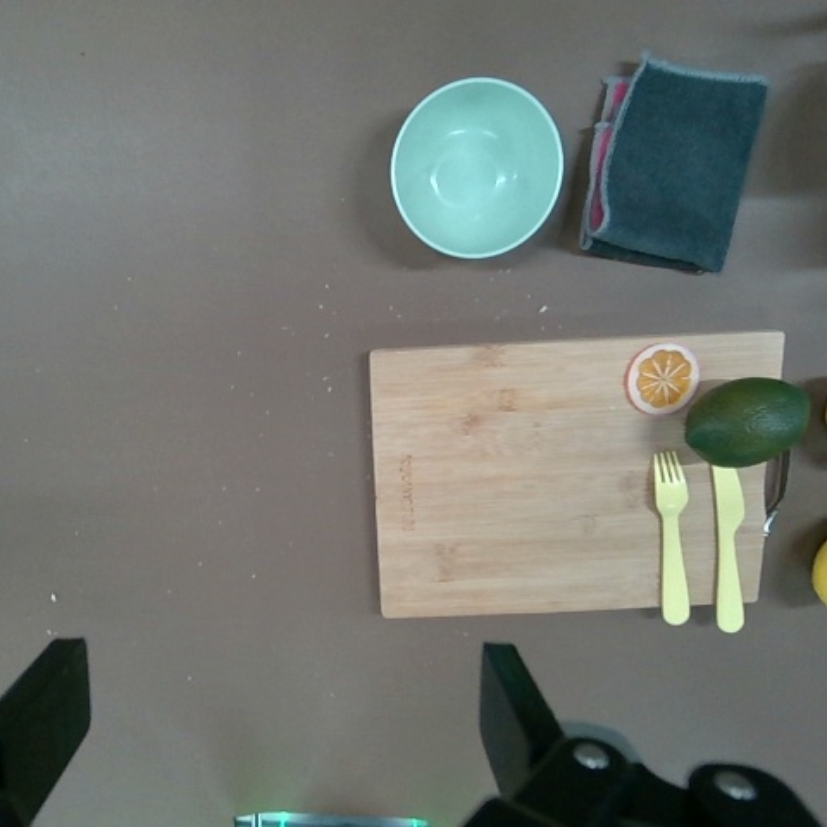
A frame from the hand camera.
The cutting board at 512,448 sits 41.7 centimeters from the gripper's fingertips.
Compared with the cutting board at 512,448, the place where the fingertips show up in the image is lower.
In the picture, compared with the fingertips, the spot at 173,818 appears lower.
